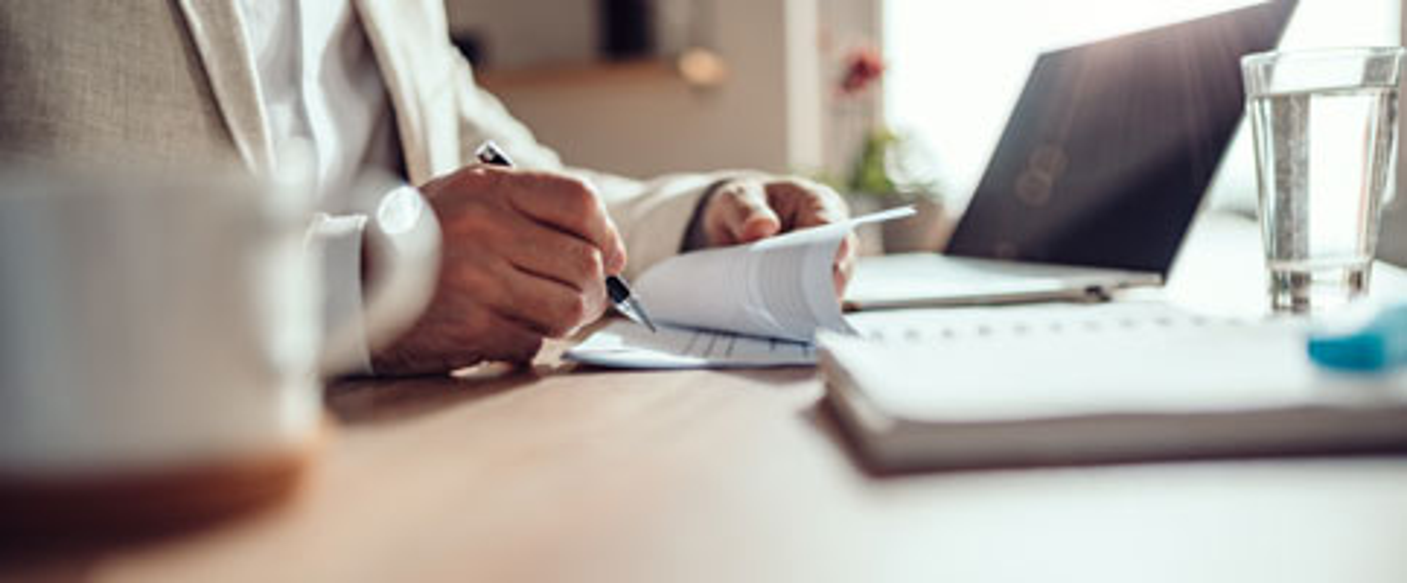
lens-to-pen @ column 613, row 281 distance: 33 inches.
